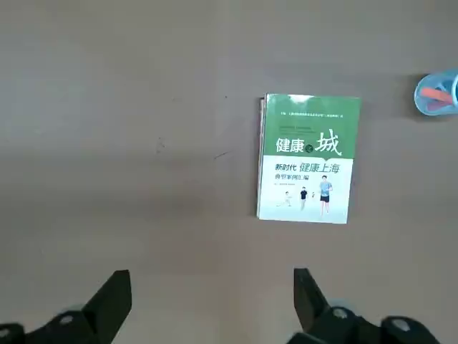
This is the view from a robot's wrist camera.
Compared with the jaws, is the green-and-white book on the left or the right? Should be right.
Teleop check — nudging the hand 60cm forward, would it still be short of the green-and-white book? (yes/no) no
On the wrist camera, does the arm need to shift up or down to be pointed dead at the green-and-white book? Looks like up.
